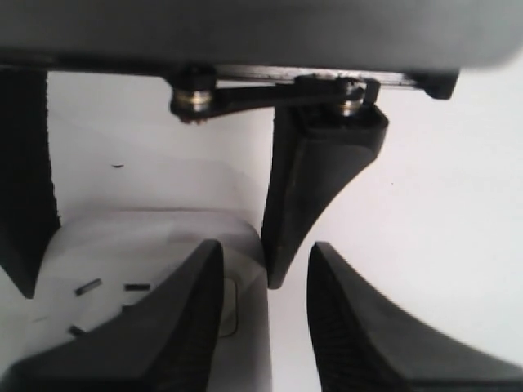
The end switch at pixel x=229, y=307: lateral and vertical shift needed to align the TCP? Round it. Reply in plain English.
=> 1cm to the left and 1cm down should do it.
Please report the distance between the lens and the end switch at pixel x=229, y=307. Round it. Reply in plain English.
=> 13cm, roughly.
